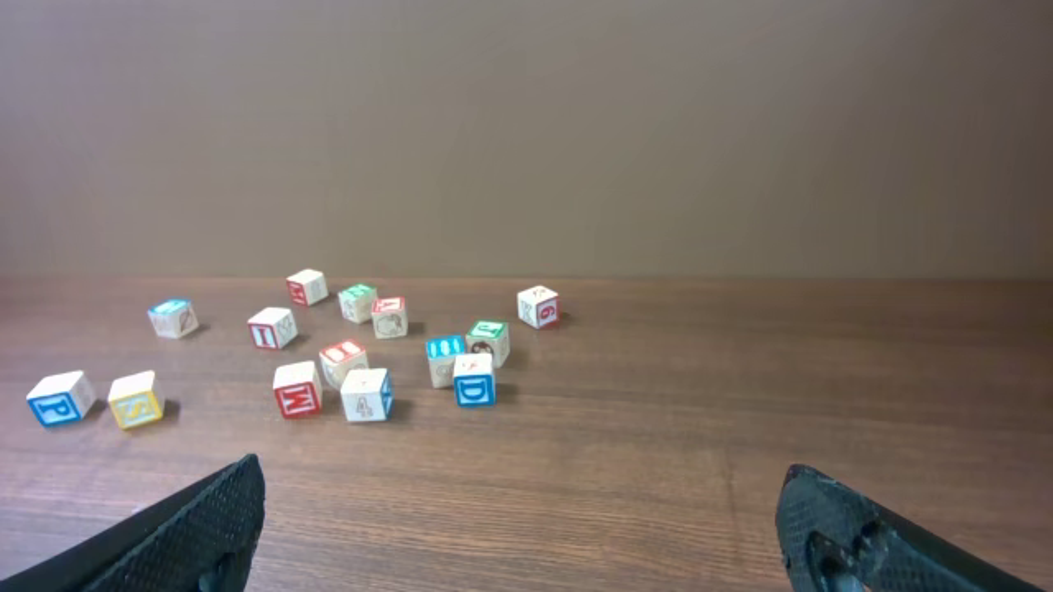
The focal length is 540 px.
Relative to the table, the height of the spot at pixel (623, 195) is 10.0 cm.
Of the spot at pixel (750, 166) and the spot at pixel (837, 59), the spot at pixel (837, 59) is higher.
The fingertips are 18.7 cm off the table.
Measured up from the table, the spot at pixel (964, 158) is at 13.1 cm.
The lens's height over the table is 25.9 cm.
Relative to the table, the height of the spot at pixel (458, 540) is 0.0 cm.
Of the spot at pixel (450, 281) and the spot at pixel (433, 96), the spot at pixel (450, 281) is lower.
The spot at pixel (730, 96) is 19.8 cm above the table.
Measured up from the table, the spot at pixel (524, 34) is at 26.5 cm.
